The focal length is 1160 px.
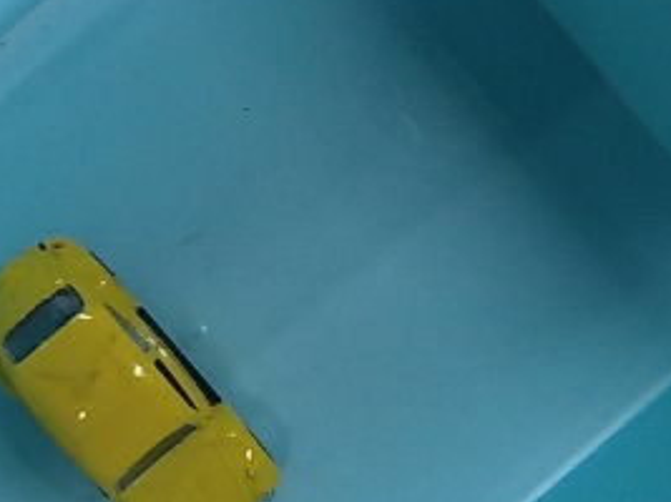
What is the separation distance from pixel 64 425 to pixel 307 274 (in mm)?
93

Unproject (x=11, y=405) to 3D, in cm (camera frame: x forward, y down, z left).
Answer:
(35.6, 4.9, 10.1)

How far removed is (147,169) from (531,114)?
123 millimetres

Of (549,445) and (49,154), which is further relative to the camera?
(549,445)

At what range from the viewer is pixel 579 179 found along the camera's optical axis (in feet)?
1.259

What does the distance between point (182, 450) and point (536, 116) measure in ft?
0.505

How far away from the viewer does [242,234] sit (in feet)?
1.203

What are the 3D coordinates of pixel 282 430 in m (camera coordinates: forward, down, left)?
(0.370, 0.057, 0.017)

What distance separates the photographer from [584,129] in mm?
383

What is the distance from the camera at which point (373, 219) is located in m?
0.373

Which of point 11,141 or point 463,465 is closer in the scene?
point 11,141

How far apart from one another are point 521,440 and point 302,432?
0.070 metres

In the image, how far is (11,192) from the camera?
35.4 centimetres

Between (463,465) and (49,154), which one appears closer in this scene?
(49,154)

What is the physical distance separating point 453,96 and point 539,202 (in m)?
0.043

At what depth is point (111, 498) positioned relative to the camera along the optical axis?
0.330m

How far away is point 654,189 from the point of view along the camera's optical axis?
15.26 inches

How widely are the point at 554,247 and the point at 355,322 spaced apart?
6.7 centimetres

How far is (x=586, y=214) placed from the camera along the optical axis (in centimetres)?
38.5

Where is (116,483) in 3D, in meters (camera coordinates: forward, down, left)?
(0.326, 0.066, 0.062)

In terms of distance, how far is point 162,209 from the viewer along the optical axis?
0.362 meters
